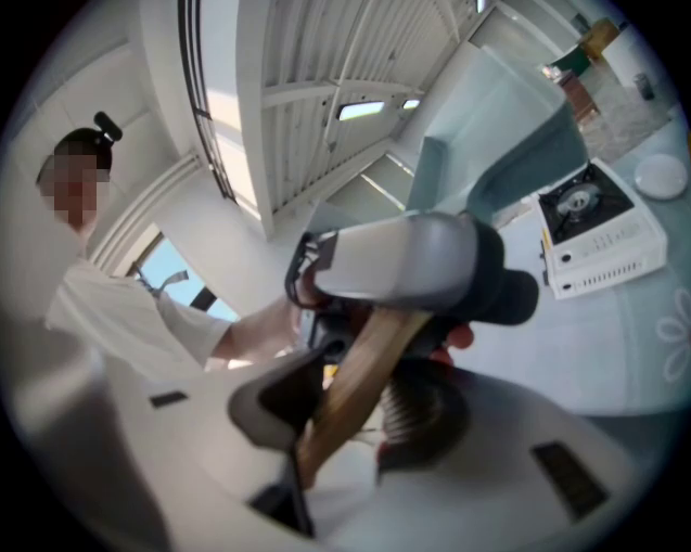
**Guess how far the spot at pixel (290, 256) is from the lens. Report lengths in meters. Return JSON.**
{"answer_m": 2.67}

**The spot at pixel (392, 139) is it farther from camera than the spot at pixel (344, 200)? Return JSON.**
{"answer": true}

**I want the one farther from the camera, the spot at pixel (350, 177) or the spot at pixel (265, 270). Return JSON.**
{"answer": "spot at pixel (350, 177)"}

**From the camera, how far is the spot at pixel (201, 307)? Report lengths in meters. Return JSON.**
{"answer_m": 2.13}

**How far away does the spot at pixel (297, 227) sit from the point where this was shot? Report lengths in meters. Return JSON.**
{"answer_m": 2.83}

